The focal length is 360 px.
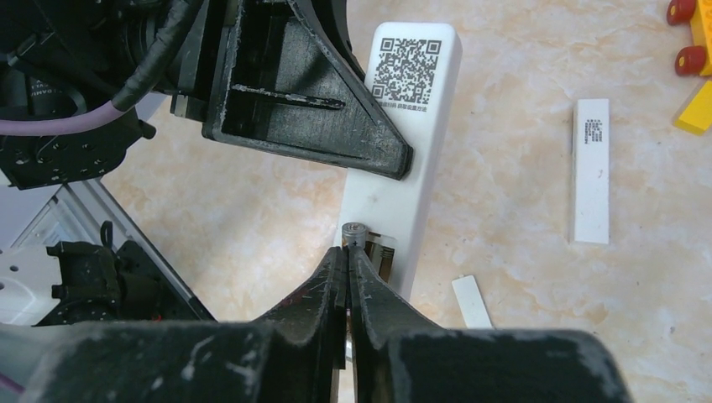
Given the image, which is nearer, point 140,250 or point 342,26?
point 342,26

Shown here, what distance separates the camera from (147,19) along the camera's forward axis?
181mm

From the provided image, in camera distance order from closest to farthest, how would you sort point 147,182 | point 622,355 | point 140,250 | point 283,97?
point 283,97
point 622,355
point 140,250
point 147,182

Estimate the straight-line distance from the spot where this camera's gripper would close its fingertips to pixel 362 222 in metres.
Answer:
0.015

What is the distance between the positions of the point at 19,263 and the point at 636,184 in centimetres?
60.1

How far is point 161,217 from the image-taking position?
54.1 centimetres

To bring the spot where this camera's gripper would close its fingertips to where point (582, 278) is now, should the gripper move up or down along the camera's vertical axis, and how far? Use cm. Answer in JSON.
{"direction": "down", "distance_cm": 5.2}

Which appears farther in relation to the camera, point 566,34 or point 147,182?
point 147,182

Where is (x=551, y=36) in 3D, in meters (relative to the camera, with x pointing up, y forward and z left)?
(0.201, 0.432, -0.234)

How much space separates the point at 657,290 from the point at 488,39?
1.094 feet

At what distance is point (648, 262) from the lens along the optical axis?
0.337 meters

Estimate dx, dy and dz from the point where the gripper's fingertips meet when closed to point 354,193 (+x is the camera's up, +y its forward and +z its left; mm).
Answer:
(25, 7, -3)

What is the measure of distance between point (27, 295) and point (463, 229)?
1.410 ft

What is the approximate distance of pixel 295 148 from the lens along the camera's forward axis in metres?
0.150

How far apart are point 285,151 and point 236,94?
0.033 metres

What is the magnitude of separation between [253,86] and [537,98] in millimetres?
366

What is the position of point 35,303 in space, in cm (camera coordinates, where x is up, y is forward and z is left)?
(-9.3, 33.7, 30.1)

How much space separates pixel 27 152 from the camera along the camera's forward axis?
8.25 inches

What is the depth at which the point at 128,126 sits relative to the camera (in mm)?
221

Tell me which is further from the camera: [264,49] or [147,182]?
[147,182]

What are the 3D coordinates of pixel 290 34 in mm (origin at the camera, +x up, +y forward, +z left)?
(73, 156, 29)

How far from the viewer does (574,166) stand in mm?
362

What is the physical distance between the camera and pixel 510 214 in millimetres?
388

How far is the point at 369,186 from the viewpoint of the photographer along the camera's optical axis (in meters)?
0.153

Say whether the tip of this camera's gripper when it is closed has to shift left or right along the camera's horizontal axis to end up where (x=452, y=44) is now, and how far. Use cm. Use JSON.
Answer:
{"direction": "right", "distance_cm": 4.1}

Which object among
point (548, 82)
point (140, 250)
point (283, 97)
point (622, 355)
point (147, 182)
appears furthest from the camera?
point (147, 182)

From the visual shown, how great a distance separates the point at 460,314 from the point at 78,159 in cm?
34.9
